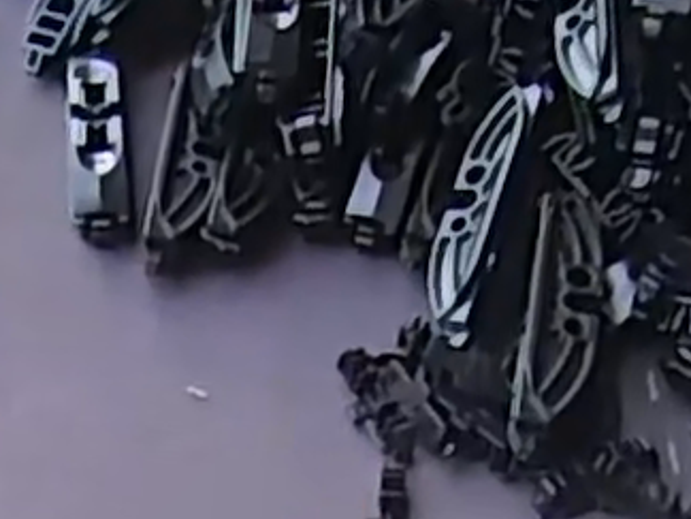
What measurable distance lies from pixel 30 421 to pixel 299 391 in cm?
7.1

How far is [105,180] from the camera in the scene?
0.401 meters

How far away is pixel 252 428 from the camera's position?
36.7 centimetres

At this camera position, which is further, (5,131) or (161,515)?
(5,131)

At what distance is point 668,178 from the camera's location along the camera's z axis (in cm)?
38.2

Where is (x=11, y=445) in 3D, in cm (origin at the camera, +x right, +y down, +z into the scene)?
(-8.6, 4.8, 35.9)

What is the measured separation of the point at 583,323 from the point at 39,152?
177 mm

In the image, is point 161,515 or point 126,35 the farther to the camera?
point 126,35

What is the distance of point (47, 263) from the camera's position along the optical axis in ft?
1.321

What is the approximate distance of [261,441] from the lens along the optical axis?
1.195 feet

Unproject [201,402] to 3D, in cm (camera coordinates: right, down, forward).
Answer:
(-3.8, 3.8, 37.2)

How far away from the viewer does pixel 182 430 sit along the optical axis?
1.199 feet

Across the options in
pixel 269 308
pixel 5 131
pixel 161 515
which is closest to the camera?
pixel 161 515

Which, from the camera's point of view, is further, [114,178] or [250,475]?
[114,178]

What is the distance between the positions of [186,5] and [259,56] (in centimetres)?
6.9

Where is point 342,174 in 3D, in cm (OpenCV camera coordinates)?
(-0.1, -2.5, 40.8)

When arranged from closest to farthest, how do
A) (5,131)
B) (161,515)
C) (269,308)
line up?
(161,515)
(269,308)
(5,131)

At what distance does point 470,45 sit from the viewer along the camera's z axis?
1.370 feet

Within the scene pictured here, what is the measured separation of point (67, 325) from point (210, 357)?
42mm

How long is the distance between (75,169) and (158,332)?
56 mm

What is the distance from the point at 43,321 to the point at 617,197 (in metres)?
0.163

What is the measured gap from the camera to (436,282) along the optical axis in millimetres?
383

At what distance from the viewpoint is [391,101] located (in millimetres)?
418
